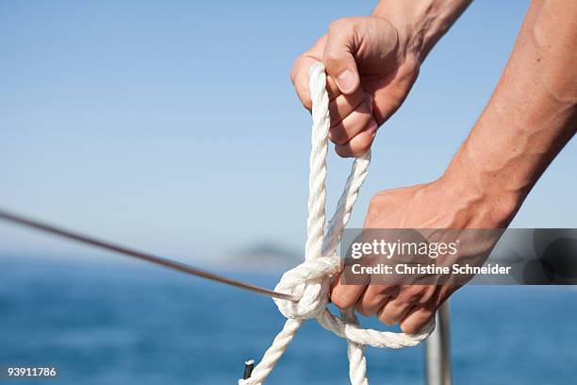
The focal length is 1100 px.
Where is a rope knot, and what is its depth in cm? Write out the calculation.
Location: (307, 287)
Edges: (285, 316), (334, 256)
Span in pixels = √((334 - 285)² + (316 - 256)²) = 77 px
Actual span ≈ 6.3 cm
Depth = focal length · actual span / span in pixels = 1100 · 6.3 / 77 = 90.0 cm
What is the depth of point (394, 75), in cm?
101.8
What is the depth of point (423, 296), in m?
0.879
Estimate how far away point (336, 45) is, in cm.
93.0
